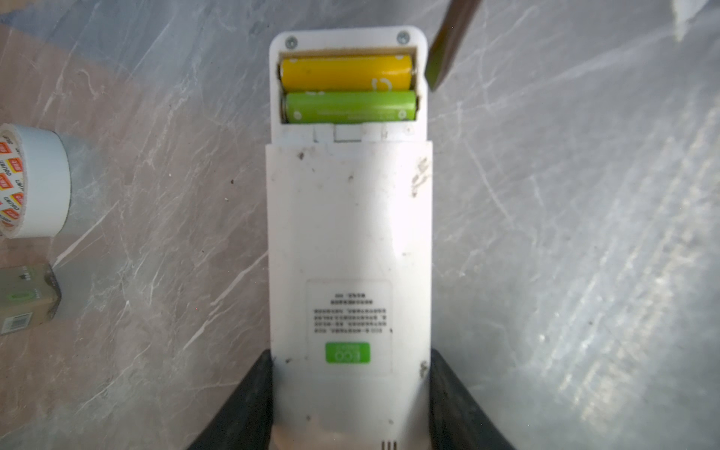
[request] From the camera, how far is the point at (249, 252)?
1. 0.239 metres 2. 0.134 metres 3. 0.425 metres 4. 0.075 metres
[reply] 2. 0.134 metres
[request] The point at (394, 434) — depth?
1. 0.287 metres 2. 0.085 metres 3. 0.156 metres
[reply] 2. 0.085 metres
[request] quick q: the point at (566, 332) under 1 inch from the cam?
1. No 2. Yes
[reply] 1. No
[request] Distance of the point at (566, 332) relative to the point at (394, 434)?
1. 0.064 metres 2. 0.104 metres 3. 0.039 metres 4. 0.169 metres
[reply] 1. 0.064 metres
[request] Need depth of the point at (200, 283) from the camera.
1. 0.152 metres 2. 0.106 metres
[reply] 1. 0.152 metres
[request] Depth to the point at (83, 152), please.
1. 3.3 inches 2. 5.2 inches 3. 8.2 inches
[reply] 3. 8.2 inches
